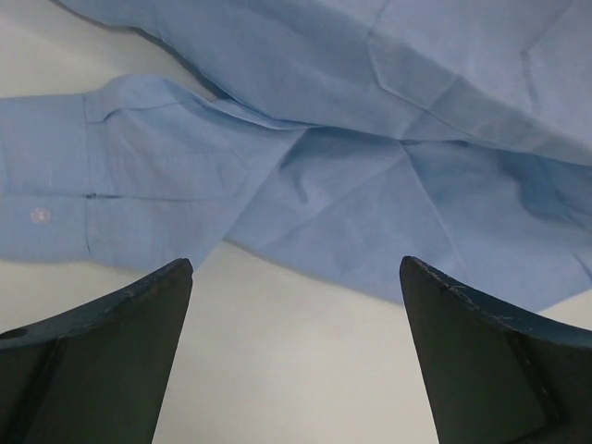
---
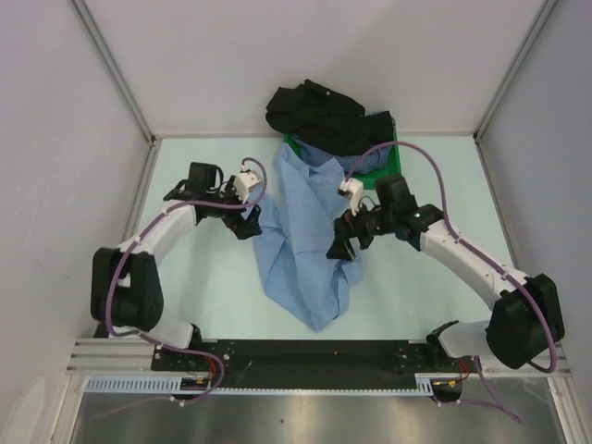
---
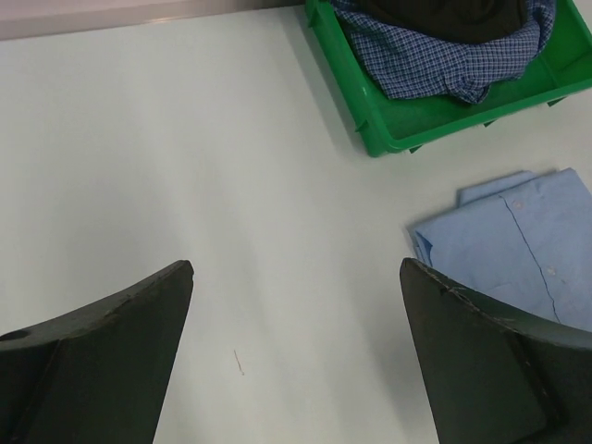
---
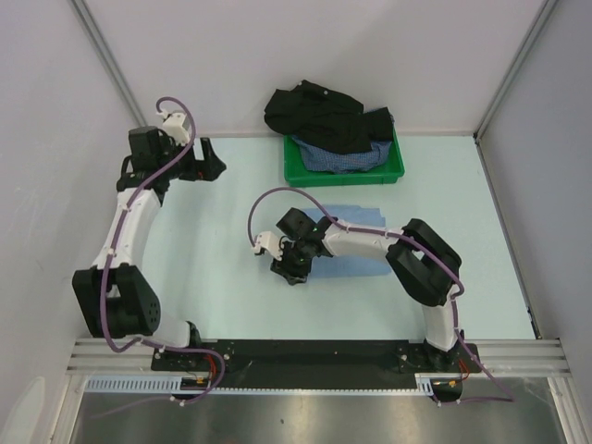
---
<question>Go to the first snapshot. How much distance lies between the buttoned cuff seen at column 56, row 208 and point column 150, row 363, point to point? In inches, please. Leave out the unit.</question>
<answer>6.9</answer>
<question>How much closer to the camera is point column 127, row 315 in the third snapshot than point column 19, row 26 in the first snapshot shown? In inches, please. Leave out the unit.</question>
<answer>5.2</answer>
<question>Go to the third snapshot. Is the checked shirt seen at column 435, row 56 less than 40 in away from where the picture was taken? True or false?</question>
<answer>True.</answer>
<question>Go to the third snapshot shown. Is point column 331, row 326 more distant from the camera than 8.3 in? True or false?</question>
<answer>True.</answer>
